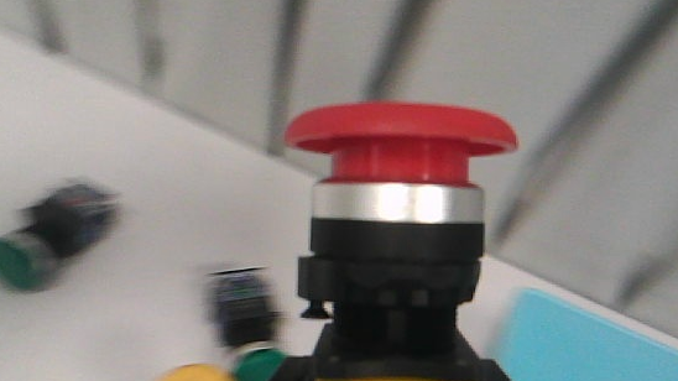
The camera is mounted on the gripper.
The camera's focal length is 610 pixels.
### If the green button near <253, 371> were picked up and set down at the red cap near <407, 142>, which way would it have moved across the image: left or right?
right

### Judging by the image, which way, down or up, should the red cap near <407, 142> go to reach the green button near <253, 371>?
down

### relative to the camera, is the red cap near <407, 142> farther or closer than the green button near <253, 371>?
closer

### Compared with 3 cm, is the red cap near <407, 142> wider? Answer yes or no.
no

